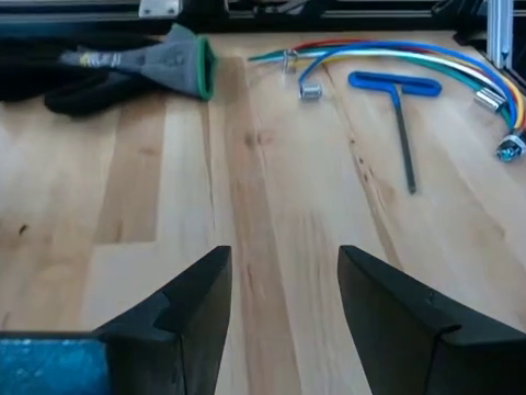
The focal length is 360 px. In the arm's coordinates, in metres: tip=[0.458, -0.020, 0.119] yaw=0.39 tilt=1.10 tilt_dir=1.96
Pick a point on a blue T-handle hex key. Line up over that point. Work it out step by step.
Blue T-handle hex key: pixel (422, 87)
Going straight down, the gripper lands at: (274, 384)
Gap right in the image ≈ 0.175 m
Gap up in the image ≈ 0.305 m
Image right, in the arm's axes = (cos(yaw), sin(yaw)) = (cos(0.39), sin(0.39)) = (0.925, 0.380)
Image up, in the arm's axes = (-sin(yaw), cos(yaw)) = (-0.380, 0.925)
Move = gap right × image right + gap up × image up = 0.175 × (0.925, 0.380) + 0.305 × (-0.380, 0.925) = (0.046, 0.349) m
Goal = tip + move = (0.458, -0.020) + (0.046, 0.349) = (0.504, 0.329) m
Length of the move = √(0.046² + 0.349²) = 0.352 m
Lined up already (within 0.02 m)? 0.352 ≥ 0.02, so no
